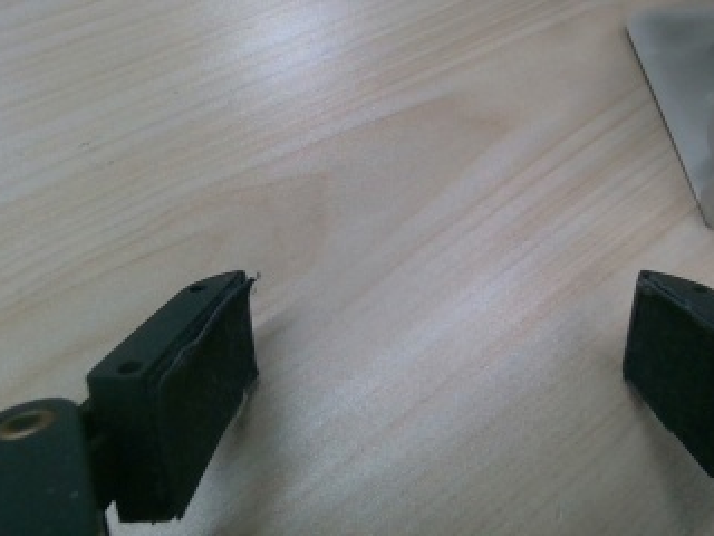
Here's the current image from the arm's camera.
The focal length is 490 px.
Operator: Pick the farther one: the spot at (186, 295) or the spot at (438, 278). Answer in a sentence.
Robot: Of the spot at (186, 295) and the spot at (438, 278), the camera is farther from the spot at (438, 278).
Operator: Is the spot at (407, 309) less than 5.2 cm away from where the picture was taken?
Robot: no
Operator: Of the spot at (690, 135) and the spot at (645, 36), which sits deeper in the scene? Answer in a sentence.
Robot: Depth comparison of the spot at (690, 135) and the spot at (645, 36): the farther is the spot at (645, 36).
